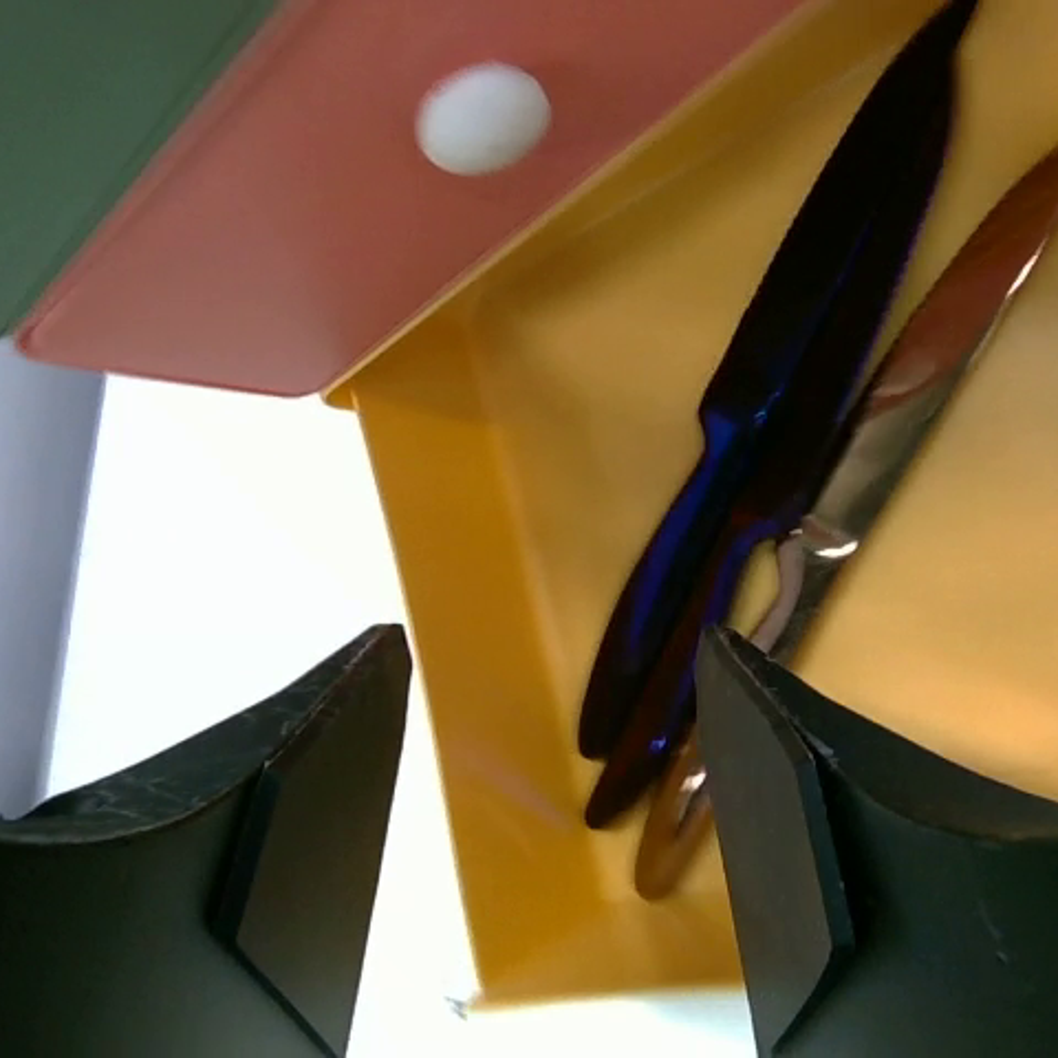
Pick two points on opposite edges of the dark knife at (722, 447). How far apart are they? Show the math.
Actual size ≈ 18.2 cm
Endpoints: (589, 676), (956, 51)
Apparent size = √((956 - 589)² + (676 - 51)²) = 725 px
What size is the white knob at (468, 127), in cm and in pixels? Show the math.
Actual size ≈ 2.1 cm
Endpoints: (428, 155), (538, 81)
Apparent size = √((538 - 428)² + (155 - 81)²) = 133 px
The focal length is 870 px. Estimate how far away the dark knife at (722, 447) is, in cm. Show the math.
Distance = focal length · actual size / apparent size = 870 · 18.2 / 725 = 21.8 cm
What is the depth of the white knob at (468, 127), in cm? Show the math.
Distance = focal length · actual size / apparent size = 870 · 2.1 / 133 = 13.7 cm
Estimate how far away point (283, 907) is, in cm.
8.6
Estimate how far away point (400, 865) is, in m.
0.301
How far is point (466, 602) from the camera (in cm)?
23.6
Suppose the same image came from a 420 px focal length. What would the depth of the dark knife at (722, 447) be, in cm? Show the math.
Distance = focal length · actual size / apparent size = 420 · 18.2 / 725 = 10.5 cm
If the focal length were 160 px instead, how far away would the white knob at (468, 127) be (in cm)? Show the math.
Distance = focal length · actual size / apparent size = 160 · 2.1 / 133 = 2.5 cm
